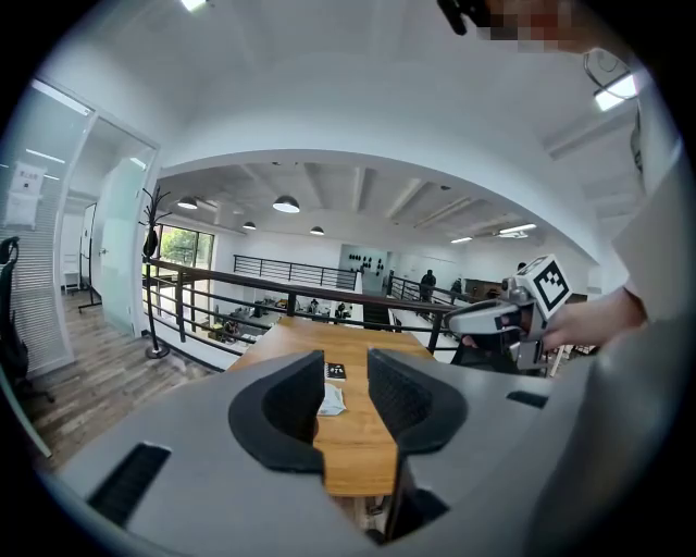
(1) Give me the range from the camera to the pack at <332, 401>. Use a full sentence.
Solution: From where the picture was taken, the pack at <332, 401> is about 0.436 m away.
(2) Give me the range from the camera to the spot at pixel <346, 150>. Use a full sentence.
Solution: From where the picture was taken, the spot at pixel <346, 150> is about 1.180 m away.
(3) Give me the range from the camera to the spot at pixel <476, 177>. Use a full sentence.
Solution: From where the picture was taken, the spot at pixel <476, 177> is about 1.199 m away.
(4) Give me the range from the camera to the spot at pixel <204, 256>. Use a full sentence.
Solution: From where the picture was taken, the spot at pixel <204, 256> is about 5.604 m away.
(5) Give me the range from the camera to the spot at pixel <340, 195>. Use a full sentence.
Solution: From where the picture was taken, the spot at pixel <340, 195> is about 5.663 m away.
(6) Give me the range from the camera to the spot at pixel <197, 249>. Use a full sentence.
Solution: From where the picture was taken, the spot at pixel <197, 249> is about 5.164 m away.
